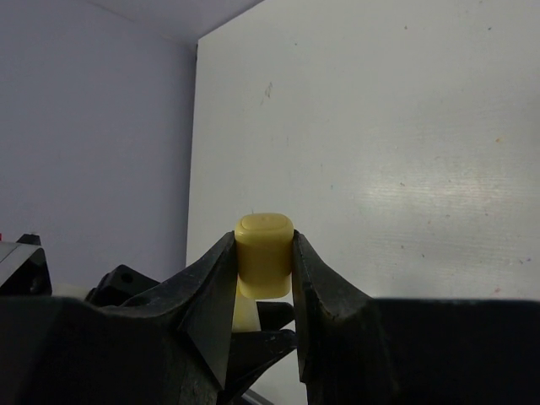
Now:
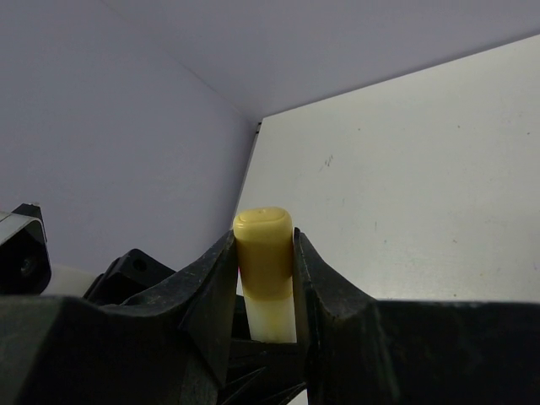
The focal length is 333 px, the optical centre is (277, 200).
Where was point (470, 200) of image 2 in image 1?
[419, 131]
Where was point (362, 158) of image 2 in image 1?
[302, 83]
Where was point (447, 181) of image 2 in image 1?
[394, 108]
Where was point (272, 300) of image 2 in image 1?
moved
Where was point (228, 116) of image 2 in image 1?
[158, 47]
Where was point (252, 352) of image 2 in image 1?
moved
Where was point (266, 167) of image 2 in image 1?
[210, 103]
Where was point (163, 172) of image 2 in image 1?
[95, 137]
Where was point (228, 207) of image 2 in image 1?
[184, 152]
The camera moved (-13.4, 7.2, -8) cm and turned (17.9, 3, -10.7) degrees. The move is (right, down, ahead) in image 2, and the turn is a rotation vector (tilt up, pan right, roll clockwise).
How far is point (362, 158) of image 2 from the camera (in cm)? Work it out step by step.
Match in image 1: (302, 83)
Lens distortion: small
Corrected for the turn = (302, 83) rotated by (-17.9, -3, 10.7) degrees = (294, 196)
Disparity in x = 294 - 362 = -68 px
Pixels from centre = 294 - 277 = 17 px
Depth = (focal length · move right - pixels from centre · move ahead) / disparity = (333 · (-13.4) - 17 · (-8)) / (-68) = (-4462.2 - (-136)) / (-68) = -4326.2 / (-68) = 63.6 cm
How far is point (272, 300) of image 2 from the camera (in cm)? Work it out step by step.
Match in image 1: it moved, so can't triangulate
Estimated depth ≈ 15.0 cm
